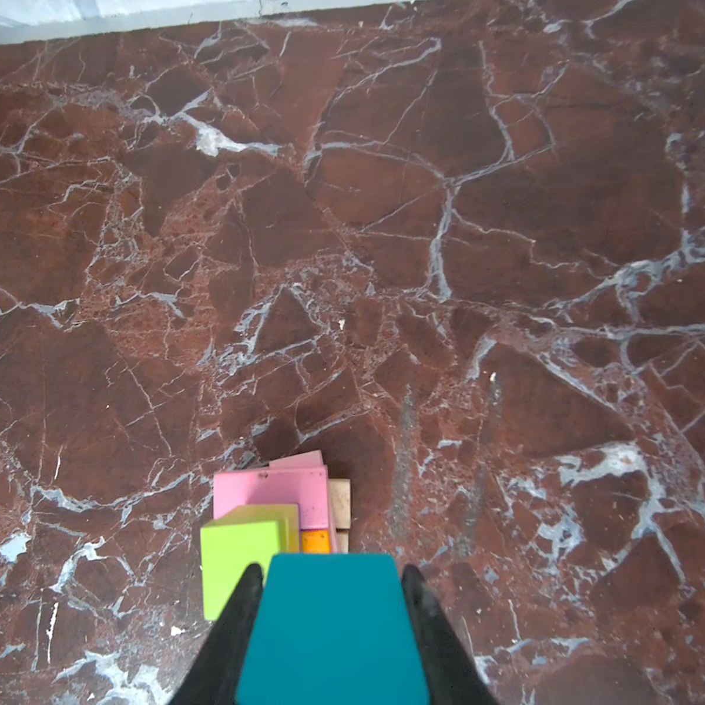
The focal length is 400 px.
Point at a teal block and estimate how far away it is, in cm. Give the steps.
Location: (331, 650)
Edge pixels: (253, 629), (411, 629)
Size in the image = 411 - 253 = 158 px
Actual size: about 3.0 cm
Distance from the camera = focal length * actual size / size in the image = 400 * 3.0 / 158 = 7.6 cm
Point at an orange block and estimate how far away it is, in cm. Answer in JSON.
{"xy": [315, 539], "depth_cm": 20.4}
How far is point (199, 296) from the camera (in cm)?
27.9
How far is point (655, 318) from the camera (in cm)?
25.4
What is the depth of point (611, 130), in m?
0.279
